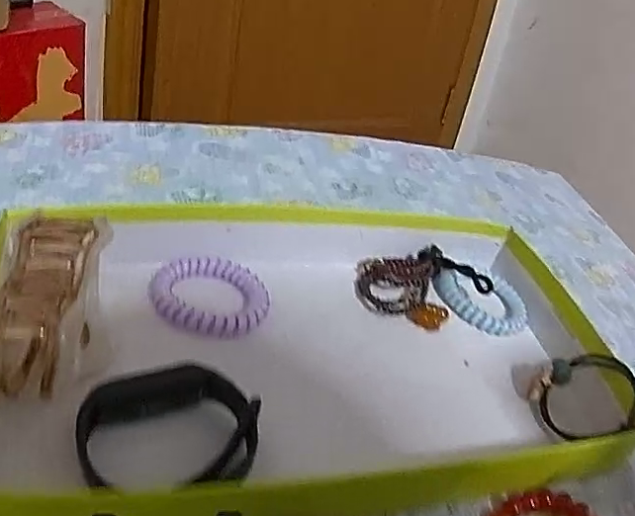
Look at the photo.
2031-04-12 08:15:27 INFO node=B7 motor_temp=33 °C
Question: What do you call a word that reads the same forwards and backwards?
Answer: It is called a palindrome.

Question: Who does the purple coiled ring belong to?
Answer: The photo can't tell me that.

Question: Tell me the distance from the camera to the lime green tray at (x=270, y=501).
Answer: 17 cm

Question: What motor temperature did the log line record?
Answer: 33 °C

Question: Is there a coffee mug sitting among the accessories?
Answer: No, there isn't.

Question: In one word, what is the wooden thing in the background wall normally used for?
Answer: Entry

